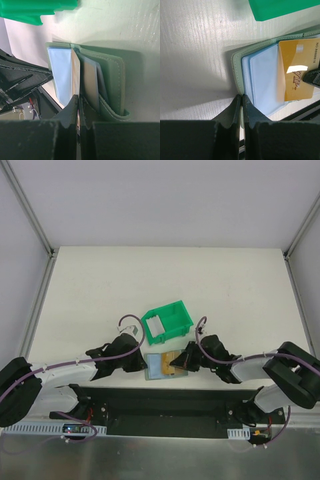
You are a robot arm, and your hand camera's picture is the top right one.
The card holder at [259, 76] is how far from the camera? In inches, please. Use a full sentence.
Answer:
Seen from the camera, the card holder at [259, 76] lies at a depth of 6.1 in.
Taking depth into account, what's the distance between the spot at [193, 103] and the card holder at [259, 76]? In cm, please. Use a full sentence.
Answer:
The straight-line distance between the spot at [193, 103] and the card holder at [259, 76] is 7.8 cm.
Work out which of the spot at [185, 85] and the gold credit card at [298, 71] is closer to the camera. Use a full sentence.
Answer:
Comparing the spot at [185, 85] and the gold credit card at [298, 71], the smaller distance from the camera belongs to the spot at [185, 85].
